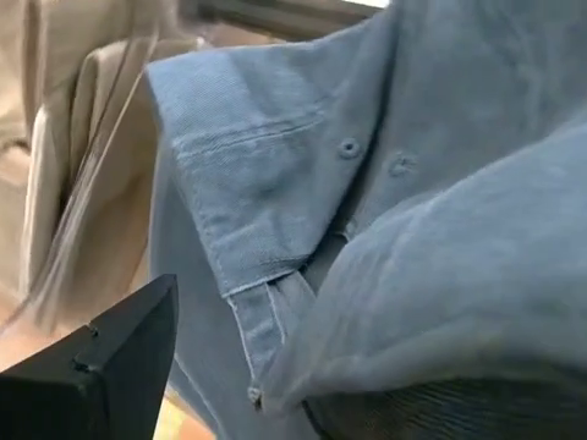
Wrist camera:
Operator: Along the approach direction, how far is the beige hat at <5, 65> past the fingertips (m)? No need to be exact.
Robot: It's 0.19 metres.
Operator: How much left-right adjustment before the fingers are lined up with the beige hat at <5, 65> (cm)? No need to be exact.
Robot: Close to 17 centimetres to the left.
